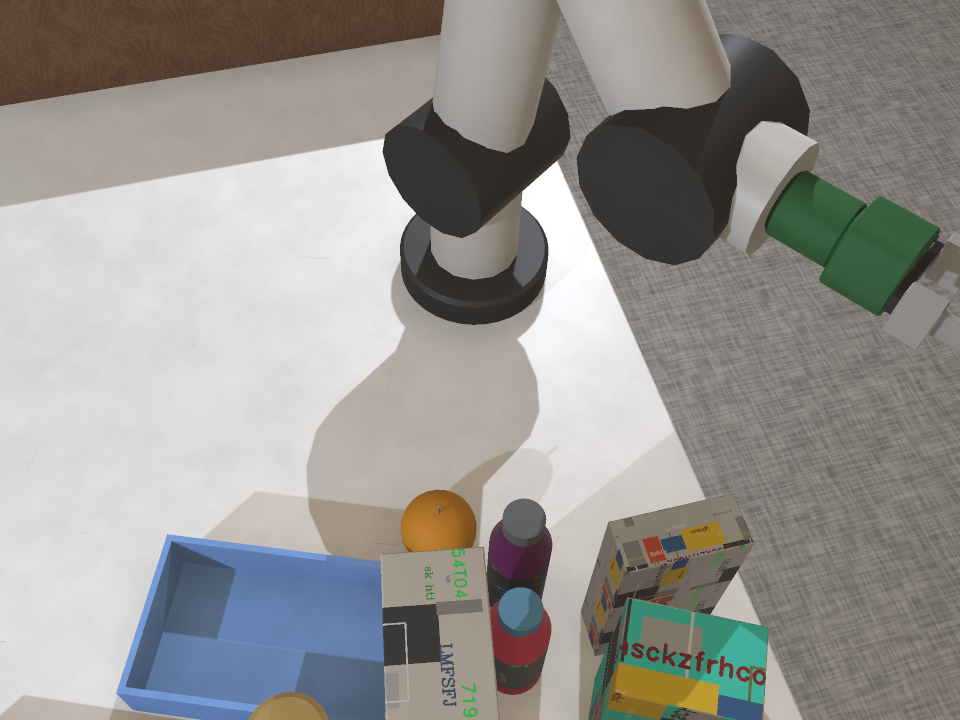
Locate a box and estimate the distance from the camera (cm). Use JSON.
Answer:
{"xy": [666, 562], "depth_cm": 63.9}

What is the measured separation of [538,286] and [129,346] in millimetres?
382

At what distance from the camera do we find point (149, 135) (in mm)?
1074

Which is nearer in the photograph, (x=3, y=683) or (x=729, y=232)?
(x=729, y=232)

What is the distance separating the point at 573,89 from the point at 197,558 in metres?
1.458

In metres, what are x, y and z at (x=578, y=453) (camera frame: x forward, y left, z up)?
(0.874, -0.085, -0.081)

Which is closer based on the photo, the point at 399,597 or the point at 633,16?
the point at 399,597

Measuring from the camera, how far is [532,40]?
0.697 m

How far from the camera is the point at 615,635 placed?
2.153 feet

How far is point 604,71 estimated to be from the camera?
2.068ft

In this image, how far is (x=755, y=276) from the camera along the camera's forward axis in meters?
1.756

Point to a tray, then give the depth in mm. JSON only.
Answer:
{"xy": [257, 632], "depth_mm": 777}

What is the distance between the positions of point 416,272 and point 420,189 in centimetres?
11.4

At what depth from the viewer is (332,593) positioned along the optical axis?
2.611 ft

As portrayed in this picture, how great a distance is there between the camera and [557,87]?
2.011 meters

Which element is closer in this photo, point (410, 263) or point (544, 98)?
point (544, 98)

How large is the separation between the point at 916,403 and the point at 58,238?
1295 millimetres

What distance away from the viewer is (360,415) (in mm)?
890

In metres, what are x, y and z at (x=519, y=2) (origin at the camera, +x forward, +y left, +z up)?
(0.662, -0.026, 0.235)
